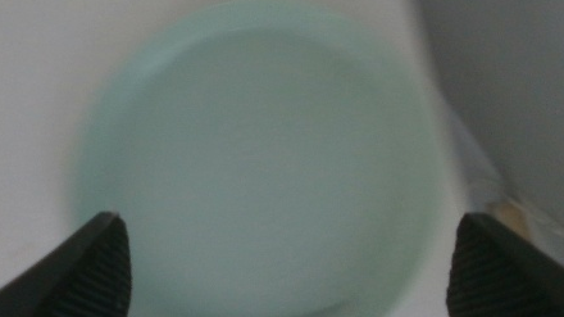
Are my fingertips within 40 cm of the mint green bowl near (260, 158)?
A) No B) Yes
B
